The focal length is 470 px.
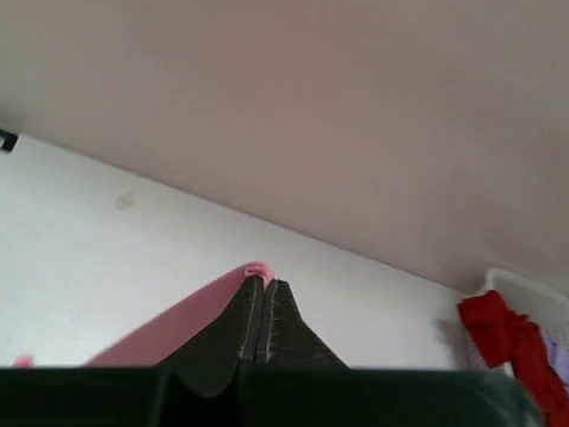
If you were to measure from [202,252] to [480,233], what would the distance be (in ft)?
1.490

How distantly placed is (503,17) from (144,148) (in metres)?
0.460

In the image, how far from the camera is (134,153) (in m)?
0.656

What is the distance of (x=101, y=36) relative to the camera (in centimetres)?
51.9

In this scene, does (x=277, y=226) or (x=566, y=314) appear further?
(x=566, y=314)

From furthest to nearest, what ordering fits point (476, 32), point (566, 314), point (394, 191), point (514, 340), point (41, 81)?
point (566, 314), point (514, 340), point (394, 191), point (41, 81), point (476, 32)

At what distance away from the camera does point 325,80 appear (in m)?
0.550

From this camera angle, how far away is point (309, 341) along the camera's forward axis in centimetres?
9.1

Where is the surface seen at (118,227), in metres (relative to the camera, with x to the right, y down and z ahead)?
(-0.221, 0.019, 0.624)

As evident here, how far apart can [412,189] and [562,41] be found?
0.263 m

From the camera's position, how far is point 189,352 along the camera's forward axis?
86 mm

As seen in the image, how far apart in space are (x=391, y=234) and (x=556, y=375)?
415 mm

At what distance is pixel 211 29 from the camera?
19.94 inches

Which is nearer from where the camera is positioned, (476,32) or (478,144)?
(476,32)

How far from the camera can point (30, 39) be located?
0.526 meters

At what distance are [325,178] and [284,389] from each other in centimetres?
65.4

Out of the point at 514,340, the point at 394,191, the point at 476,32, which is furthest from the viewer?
the point at 514,340

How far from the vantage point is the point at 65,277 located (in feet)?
1.823

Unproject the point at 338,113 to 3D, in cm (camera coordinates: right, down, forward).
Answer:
(6.7, -12.3, 58.8)

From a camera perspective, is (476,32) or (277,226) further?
(277,226)

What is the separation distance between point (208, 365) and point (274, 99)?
0.523 metres

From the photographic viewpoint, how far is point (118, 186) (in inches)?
25.72

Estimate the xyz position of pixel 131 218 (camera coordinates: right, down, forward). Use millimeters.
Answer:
(-208, 8, 638)
